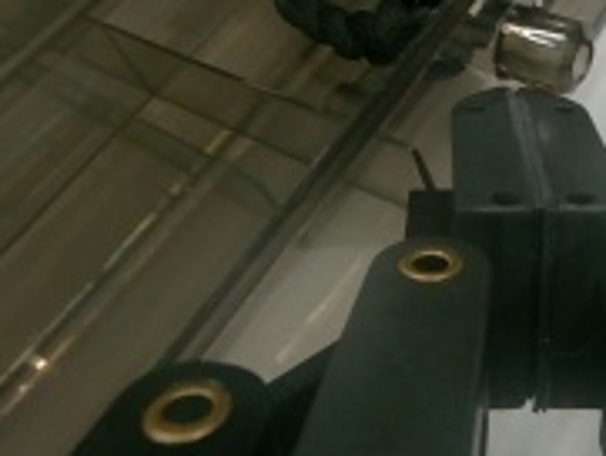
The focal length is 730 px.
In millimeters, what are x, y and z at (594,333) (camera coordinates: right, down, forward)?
(32, 12, 76)

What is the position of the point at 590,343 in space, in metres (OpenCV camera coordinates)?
(0.031, 0.013, 0.076)

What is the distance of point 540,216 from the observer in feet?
0.241

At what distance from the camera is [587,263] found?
74 mm

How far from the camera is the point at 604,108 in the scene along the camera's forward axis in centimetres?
14.8

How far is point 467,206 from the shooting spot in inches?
3.01

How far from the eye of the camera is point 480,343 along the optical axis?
61 millimetres

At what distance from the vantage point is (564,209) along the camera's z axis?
73 millimetres

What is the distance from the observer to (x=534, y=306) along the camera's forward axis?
0.253ft

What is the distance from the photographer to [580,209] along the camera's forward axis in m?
0.072

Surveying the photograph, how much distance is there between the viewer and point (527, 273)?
0.249 ft

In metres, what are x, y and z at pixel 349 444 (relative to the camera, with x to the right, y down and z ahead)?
(0.004, 0.015, 0.053)
